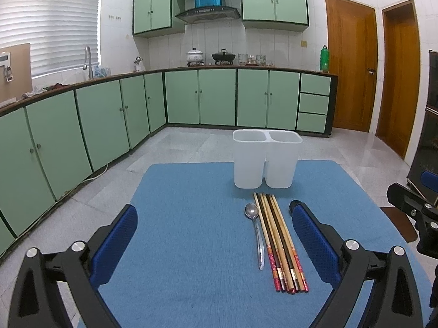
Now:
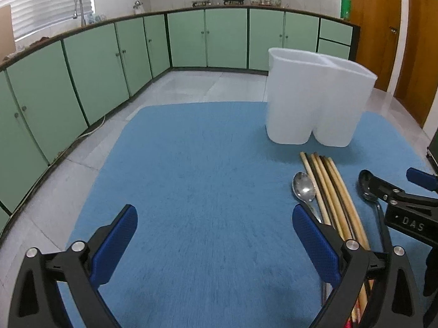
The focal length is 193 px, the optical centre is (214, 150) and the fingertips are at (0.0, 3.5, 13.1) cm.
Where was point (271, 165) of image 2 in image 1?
[234, 201]
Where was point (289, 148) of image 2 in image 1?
[248, 191]
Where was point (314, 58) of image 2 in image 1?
[260, 134]
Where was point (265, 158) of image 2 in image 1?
[231, 197]
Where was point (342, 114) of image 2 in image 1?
[280, 168]
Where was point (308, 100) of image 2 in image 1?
[256, 162]
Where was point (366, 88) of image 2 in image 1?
[297, 149]
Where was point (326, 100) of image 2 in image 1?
[268, 160]
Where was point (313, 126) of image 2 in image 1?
[263, 176]
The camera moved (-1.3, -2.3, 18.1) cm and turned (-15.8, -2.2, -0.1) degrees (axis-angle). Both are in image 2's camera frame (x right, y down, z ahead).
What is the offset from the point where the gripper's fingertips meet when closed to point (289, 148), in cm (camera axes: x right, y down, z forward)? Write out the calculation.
Match in image 1: (248, 191)
Lens distortion: too large to triangulate
Depth ≈ 25.8 cm
Right of the camera ≈ 10.5 cm
Down from the camera ≈ -0.2 cm
Offset = (right, down, depth) - fingertips = (10.5, -0.2, 25.8) - (0.0, 3.5, 13.1) = (10.5, -3.7, 12.7) cm
Is that point where the fingertips would close? no
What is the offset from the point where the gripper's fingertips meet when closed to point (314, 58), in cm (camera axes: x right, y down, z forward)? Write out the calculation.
Match in image 1: (260, 134)
Lens distortion: too large to triangulate
Depth ≈ 22.1 cm
Right of the camera ≈ 13.9 cm
Down from the camera ≈ -12.8 cm
Offset = (right, down, depth) - fingertips = (13.9, -12.8, 22.1) - (0.0, 3.5, 13.1) = (13.9, -16.3, 9.0) cm
Is that point where the fingertips would close? no
